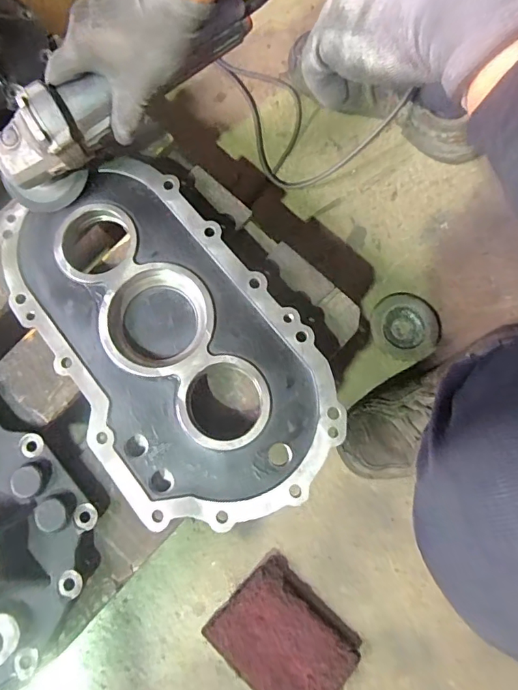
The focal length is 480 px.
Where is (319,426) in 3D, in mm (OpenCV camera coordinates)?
(53, 73, 465)

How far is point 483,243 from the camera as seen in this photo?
0.695 meters

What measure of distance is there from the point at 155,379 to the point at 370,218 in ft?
1.313

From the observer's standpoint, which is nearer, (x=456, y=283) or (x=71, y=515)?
(x=71, y=515)

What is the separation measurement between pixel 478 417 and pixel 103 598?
0.406 m

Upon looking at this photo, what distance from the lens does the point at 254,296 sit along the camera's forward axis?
47.6 cm

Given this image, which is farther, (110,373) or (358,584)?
(358,584)

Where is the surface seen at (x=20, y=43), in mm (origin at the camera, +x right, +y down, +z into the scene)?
(-271, -342, 488)

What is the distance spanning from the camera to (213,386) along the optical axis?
0.510 m

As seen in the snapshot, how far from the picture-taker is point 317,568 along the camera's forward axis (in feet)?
2.073

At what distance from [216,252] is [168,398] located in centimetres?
15.2

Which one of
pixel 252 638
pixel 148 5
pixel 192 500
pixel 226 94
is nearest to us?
pixel 148 5

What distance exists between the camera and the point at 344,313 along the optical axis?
0.523 meters

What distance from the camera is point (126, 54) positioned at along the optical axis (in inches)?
13.62

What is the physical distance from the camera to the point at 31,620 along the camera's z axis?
431mm

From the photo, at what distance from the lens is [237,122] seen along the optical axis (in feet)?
2.233

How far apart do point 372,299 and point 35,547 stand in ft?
1.626

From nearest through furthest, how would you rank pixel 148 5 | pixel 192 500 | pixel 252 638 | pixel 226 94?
pixel 148 5, pixel 192 500, pixel 252 638, pixel 226 94

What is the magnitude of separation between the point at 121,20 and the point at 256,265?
0.876 feet

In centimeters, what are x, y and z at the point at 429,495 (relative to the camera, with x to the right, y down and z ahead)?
(7.7, 6.8, 24.2)

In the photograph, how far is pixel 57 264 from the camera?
479 mm

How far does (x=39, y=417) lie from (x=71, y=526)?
113 millimetres

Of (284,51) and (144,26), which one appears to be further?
(284,51)
